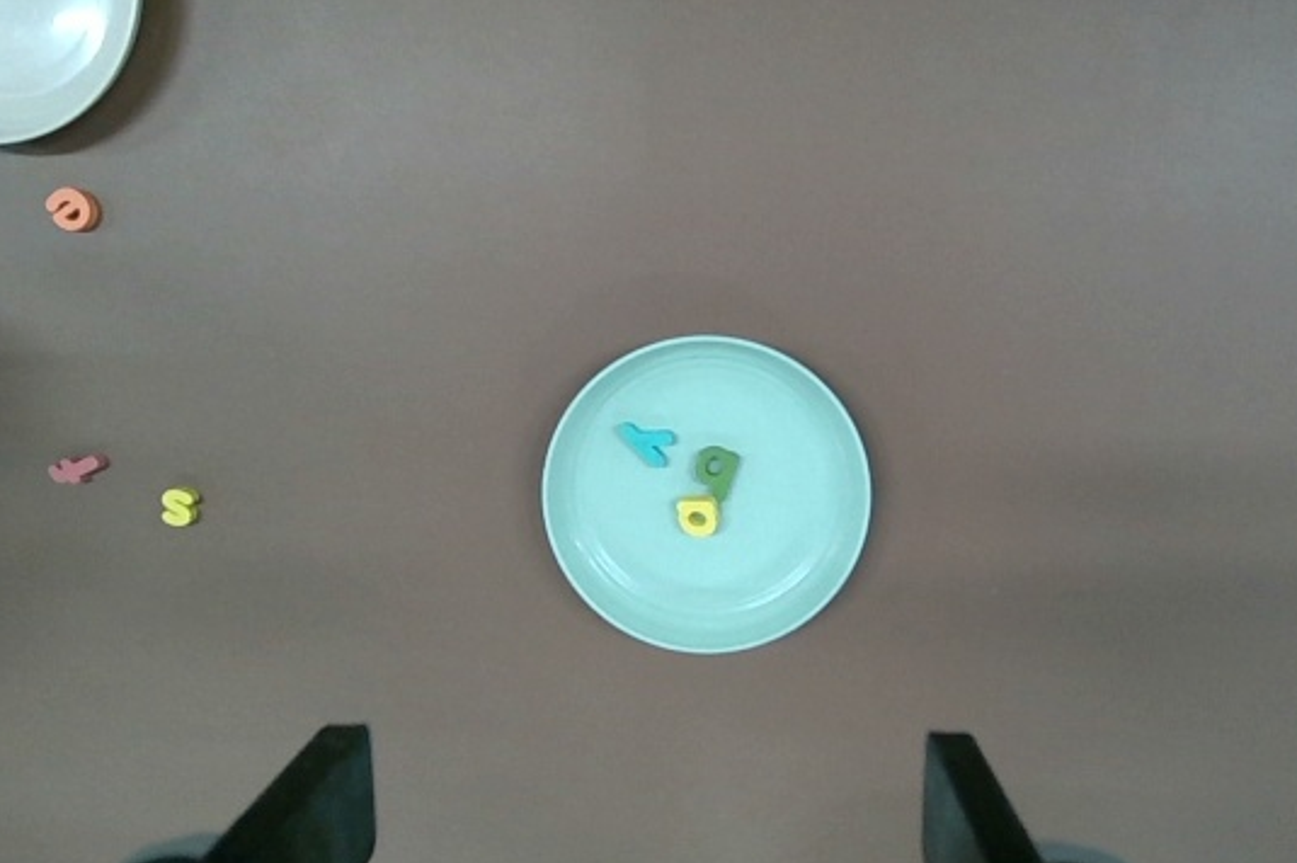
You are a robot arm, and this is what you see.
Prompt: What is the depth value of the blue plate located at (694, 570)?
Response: The depth is 59.5 centimetres.

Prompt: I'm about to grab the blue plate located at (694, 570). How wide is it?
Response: About 19.7 centimetres.

